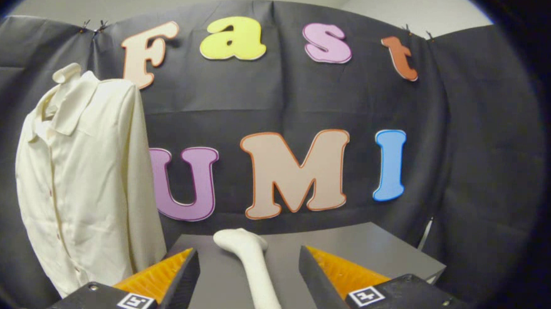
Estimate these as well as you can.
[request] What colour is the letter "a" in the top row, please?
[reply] Yellow
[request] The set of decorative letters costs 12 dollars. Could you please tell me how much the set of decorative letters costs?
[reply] 12 dollars
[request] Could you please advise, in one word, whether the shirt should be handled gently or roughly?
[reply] Gently
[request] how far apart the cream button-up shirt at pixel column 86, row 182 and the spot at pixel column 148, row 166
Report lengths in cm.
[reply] 12.6 cm
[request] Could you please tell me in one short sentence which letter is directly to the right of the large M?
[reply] The letter I is directly to the right of the M.
